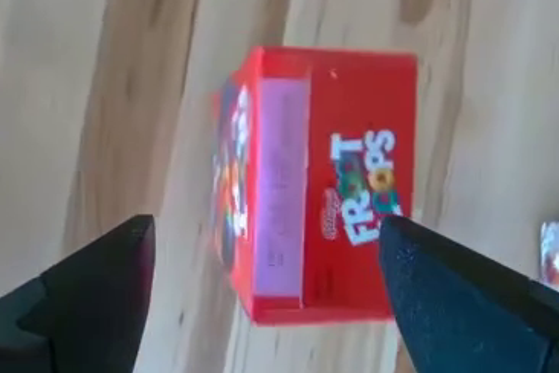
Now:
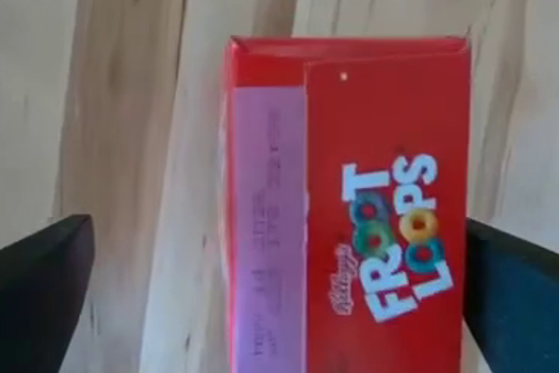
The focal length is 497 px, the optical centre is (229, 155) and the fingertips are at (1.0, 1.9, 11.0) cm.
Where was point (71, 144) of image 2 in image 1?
[89, 141]
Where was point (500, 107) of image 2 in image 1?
[444, 131]
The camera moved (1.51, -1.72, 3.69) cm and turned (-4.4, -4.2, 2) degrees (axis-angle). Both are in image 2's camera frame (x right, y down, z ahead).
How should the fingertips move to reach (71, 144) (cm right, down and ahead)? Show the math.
In image 1: (89, 141)
Lens distortion: small
Corrected for the turn = (89, 141) rotated by (4.4, 4.2, -2) degrees = (126, 107)
Disparity in x = 126 - 71 = 55 px
Pixels from centre = 126 - 229 = -103 px
Depth = (focal length × move right - pixels from centre × move ahead) / disparity = (497 × 1.51 - (-103) × 3.69) / 55 = (750.47 - (-380.07)) / 55 = 1130.54 / 55 = 20.6 cm
Right of the camera = (x - centre x) × depth / focal length = (71 - 229) × 20.6 / 497 = -6.5 cm
Down from the camera = (y - centre y) × depth / focal length = (144 - 155) × 20.6 / 497 = -0.5 cm
From the fingertips = (right, down, depth) - fingertips = (-6.5, -0.5, 20.6) - (1.0, 1.9, 11.0) = (-7.5, -2.4, 9.6) cm
If I closed now, would that point be between the fingertips? no
